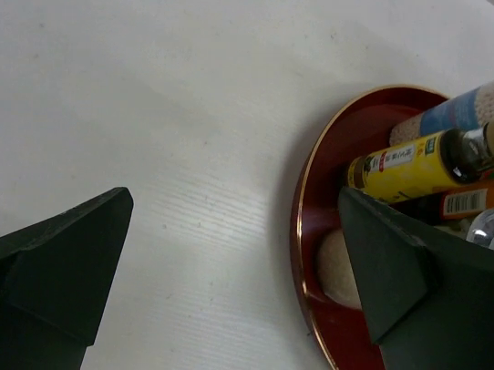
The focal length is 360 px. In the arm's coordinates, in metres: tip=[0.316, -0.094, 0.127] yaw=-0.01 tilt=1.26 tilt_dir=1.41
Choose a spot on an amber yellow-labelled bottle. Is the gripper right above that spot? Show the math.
Amber yellow-labelled bottle: pixel (438, 162)
Where the gripper would land: (169, 229)
Error right in the image: about 0.136 m
Error up in the image: about 0.033 m
Image right, in the arm's axes = (cos(yaw), sin(yaw)) = (cos(-0.01), sin(-0.01)) = (1.000, -0.010)
Image up, in the arm's axes = (-sin(yaw), cos(yaw)) = (0.010, 1.000)
Move = error right * image right + error up * image up = 0.136 * (1.000, -0.010) + 0.033 * (0.010, 1.000) = (0.136, 0.032) m
Goal = tip + move = (0.316, -0.094) + (0.136, 0.032) = (0.452, -0.062) m
Distance to move = sqrt(0.136^2 + 0.032^2) = 0.140 m
Lined up (within 0.02 m)? 0.140 >= 0.02, so no
